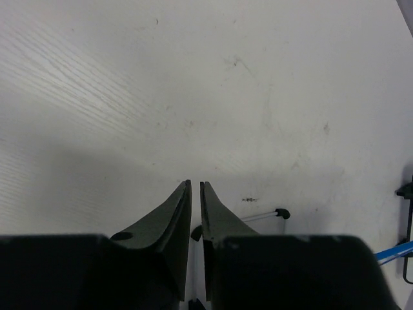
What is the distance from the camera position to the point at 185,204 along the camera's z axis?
118mm

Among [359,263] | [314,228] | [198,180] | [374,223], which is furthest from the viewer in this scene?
[374,223]

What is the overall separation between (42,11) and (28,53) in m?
0.034

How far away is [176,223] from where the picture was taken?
0.284 feet

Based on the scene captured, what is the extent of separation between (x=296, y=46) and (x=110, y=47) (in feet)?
0.766

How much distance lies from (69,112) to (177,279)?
18.0cm

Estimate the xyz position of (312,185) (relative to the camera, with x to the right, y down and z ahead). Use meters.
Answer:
(0.166, 0.043, 0.392)

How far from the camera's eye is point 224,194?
0.309 meters

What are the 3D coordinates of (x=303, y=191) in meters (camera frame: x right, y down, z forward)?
(0.150, 0.051, 0.385)

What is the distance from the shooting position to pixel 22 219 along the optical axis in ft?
0.678

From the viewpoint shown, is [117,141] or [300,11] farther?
[300,11]

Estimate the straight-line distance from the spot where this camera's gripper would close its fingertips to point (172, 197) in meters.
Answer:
0.036

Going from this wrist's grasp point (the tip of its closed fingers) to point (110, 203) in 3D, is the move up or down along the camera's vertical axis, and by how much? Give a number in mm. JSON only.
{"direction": "down", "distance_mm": 27}

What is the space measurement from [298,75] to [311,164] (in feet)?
0.434

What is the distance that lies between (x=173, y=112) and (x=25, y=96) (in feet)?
0.409

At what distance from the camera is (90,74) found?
0.215 metres

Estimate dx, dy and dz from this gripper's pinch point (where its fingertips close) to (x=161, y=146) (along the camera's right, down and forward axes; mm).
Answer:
(-39, -28, 110)

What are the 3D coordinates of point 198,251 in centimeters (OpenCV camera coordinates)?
(-0.7, 11.0, 30.0)

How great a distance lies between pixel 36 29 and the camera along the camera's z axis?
0.192 meters

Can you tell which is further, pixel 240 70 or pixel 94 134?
pixel 240 70

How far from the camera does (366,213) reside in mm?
494

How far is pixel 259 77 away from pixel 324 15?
0.144 meters

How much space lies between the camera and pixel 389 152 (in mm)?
499

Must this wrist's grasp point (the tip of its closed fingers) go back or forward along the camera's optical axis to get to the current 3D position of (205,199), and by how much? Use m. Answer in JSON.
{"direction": "back", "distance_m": 0.038}

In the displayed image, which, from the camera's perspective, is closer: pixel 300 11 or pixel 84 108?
pixel 84 108

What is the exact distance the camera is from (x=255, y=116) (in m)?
0.313

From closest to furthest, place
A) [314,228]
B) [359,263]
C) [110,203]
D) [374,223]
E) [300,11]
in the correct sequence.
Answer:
[359,263], [110,203], [300,11], [314,228], [374,223]
